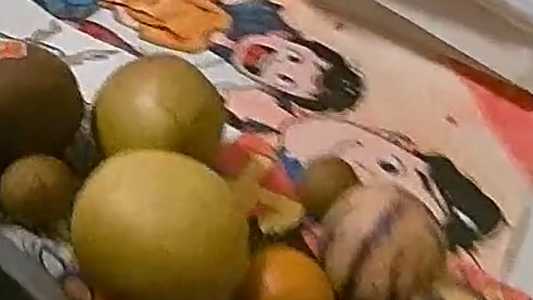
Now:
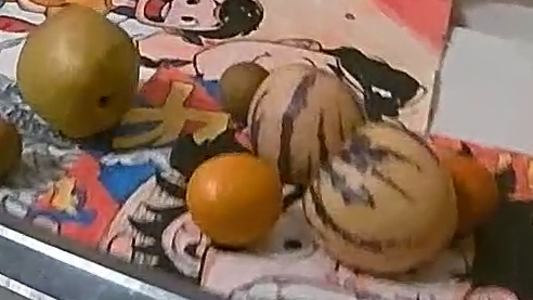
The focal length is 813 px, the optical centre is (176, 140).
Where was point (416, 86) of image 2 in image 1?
[500, 218]
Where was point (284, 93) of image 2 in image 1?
[369, 214]
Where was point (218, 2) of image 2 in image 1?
[321, 68]
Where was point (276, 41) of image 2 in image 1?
[371, 130]
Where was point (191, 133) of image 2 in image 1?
[258, 218]
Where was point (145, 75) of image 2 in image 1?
[227, 135]
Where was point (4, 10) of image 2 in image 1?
[98, 16]
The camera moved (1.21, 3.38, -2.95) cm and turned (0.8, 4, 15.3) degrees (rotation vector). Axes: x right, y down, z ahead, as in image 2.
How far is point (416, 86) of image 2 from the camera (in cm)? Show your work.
Same point in image 1: (500, 218)
Lens distortion: too large to triangulate
Estimated depth ≈ 42.4 cm
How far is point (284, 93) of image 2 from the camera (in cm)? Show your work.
Same point in image 1: (369, 214)
Lens distortion: small
Corrected for the turn = (369, 214) rotated by (-0.8, -4, -15.3) degrees = (325, 179)
Shift in y = 179 − 93 = 86 px
Pixels from centre = 179 − 140 = 39 px
Depth = (focal length × move down − pixels from centre × move ahead) / shift = (813 × 3.38 − 39 × (-2.95)) / 86 = (2747.94 − (-115.05)) / 86 = 2862.99 / 86 = 33.3 cm
